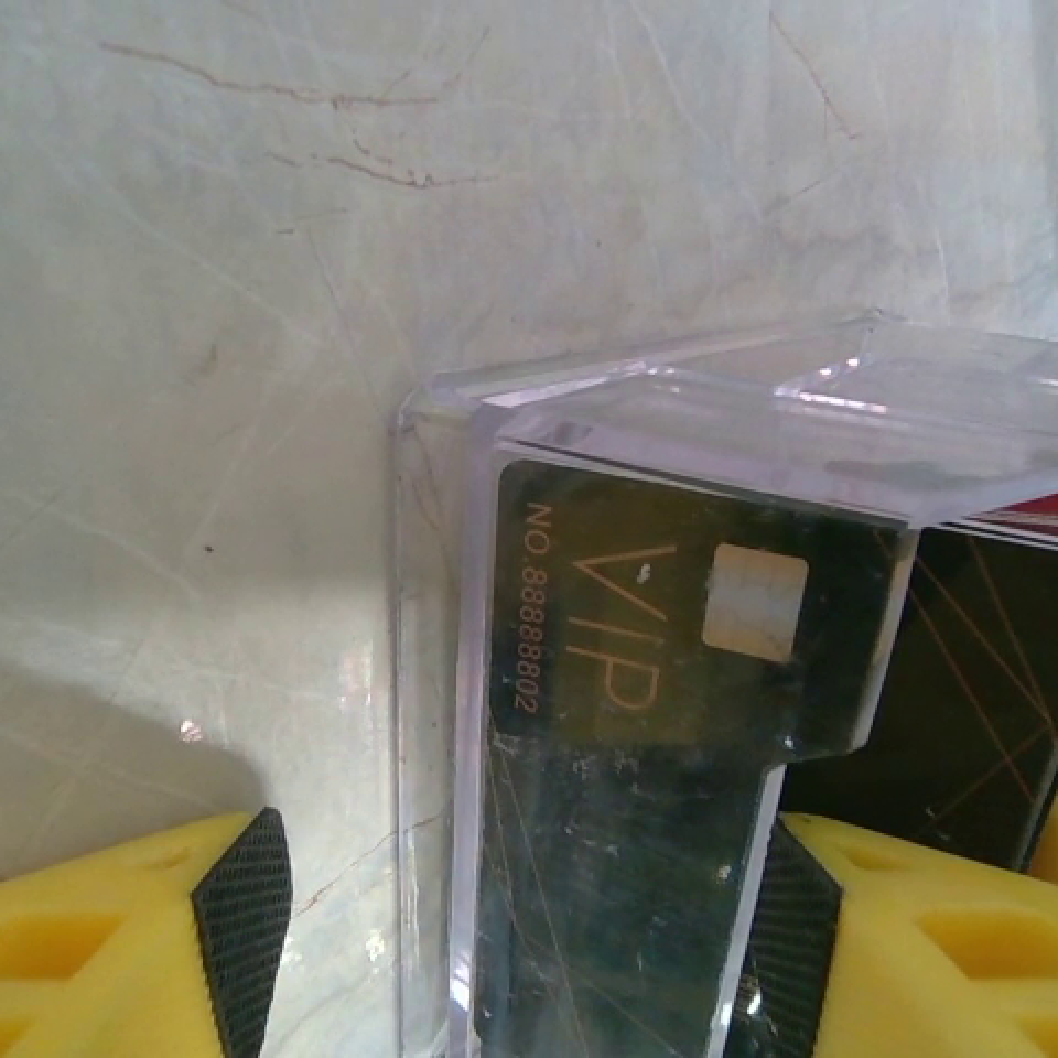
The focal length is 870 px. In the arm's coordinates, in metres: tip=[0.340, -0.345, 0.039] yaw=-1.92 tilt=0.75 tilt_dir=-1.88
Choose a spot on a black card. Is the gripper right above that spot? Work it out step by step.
Black card: pixel (653, 730)
Spot straight below the gripper: (402, 770)
Gap right in the picture: about 0.014 m
Gap up in the picture: about 0.014 m
Picture right, in the arm's axes = (cos(yaw), sin(yaw)) = (cos(-1.92), sin(-1.92)) = (-0.342, -0.940)
Picture up, in the arm's axes = (-sin(yaw), cos(yaw)) = (0.940, -0.342)
Move = gap right * picture right + gap up * picture up = 0.014 * (-0.342, -0.940) + 0.014 * (0.940, -0.342) = (0.008, -0.018) m
Target = tip + move = (0.340, -0.345) + (0.008, -0.018) = (0.348, -0.363) m
Length of the move = sqrt(0.008^2 + (-0.018)^2) = 0.01970 m
Lined up (within 0.02 m)? 0.01970 < 0.02, so yes
